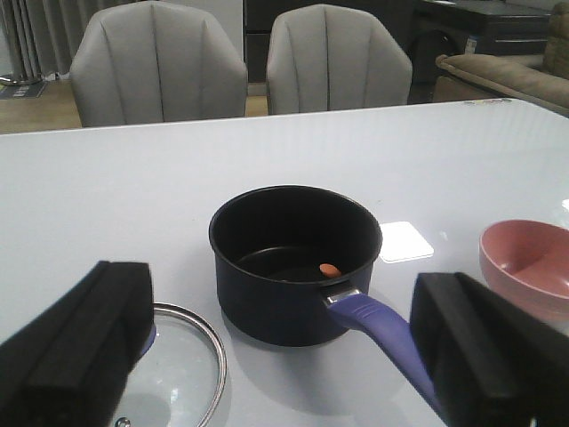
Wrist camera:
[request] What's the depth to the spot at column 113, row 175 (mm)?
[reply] Approx. 689 millimetres.
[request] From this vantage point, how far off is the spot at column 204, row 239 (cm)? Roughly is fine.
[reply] Approx. 55 centimetres.
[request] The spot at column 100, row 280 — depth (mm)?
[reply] Approx. 100 millimetres.
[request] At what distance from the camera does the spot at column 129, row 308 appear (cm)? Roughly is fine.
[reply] Approx. 9 centimetres.
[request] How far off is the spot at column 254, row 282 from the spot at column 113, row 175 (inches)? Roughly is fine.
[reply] Approx. 16 inches.
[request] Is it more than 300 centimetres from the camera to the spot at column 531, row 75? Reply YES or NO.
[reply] NO.
